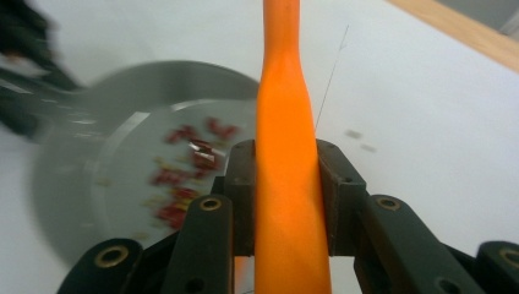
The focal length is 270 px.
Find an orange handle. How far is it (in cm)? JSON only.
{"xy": [288, 184], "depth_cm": 8.4}
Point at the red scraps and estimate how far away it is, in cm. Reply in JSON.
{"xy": [167, 177], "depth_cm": 20.3}
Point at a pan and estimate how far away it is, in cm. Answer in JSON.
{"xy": [121, 123], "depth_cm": 22.9}
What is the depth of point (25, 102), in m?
0.18
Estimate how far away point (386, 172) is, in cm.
21.0
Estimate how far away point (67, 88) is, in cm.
19.8
